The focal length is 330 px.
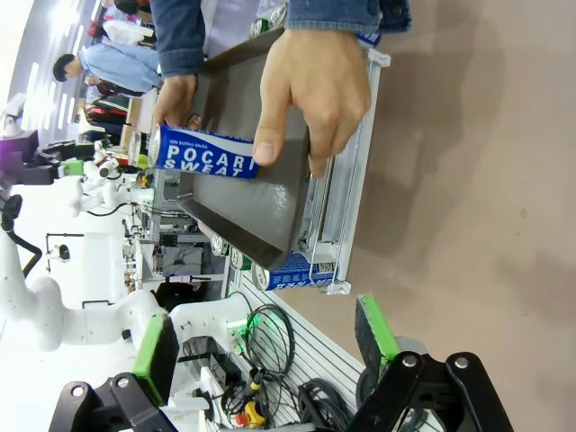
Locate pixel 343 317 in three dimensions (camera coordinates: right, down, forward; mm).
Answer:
(92, 156, 524)

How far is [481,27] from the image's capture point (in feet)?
1.032

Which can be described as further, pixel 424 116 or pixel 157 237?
pixel 157 237

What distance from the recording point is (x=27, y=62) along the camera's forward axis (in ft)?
11.097

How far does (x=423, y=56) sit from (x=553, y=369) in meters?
0.435

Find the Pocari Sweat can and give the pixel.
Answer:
[202,151]

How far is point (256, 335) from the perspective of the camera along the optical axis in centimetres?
102.6

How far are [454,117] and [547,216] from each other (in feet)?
0.564

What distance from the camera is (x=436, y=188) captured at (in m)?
0.390

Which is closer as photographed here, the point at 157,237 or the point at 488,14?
the point at 488,14

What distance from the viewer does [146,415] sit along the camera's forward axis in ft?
0.267

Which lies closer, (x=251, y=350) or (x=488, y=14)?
(x=488, y=14)

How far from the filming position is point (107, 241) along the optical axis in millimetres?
2411

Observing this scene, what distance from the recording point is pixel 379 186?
469 mm

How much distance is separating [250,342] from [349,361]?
1.431 feet

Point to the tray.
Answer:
[261,208]

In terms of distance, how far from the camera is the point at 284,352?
2.975 feet

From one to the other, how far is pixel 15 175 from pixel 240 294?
84.7cm

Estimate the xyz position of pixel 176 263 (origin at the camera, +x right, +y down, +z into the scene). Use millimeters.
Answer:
(-1236, 444, 3478)
